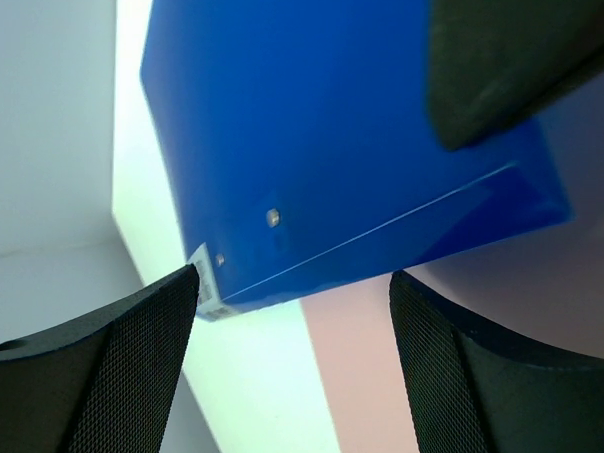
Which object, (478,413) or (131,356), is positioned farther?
(131,356)

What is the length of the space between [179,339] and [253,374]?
0.187 m

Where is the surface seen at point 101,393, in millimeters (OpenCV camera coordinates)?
(-43, 35, 83)

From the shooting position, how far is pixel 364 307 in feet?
0.616

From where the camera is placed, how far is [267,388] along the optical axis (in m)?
0.287

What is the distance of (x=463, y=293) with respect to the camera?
0.470 feet

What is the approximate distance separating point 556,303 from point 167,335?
120 mm

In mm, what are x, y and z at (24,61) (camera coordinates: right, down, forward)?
(-285, -170, 402)

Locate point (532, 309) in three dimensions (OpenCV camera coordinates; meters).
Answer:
(0.074, 0.027, 0.124)

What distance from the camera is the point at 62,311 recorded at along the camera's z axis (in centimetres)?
50.8

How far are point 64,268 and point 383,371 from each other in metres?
0.530

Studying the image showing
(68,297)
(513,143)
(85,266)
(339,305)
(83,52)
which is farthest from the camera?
(85,266)

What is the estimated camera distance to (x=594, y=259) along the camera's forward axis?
0.108 m

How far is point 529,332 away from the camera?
126 mm

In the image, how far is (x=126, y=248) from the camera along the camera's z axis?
0.615 metres

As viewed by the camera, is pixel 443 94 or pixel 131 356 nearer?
pixel 443 94

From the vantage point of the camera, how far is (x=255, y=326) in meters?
0.284

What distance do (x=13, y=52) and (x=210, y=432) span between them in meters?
0.454

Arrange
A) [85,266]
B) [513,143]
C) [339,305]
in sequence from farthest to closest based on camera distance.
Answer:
[85,266] → [339,305] → [513,143]

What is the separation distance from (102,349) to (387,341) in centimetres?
12.9

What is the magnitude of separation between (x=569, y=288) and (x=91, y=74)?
19.49 inches

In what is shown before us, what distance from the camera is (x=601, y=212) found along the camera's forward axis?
105mm

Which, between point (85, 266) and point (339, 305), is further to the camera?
point (85, 266)
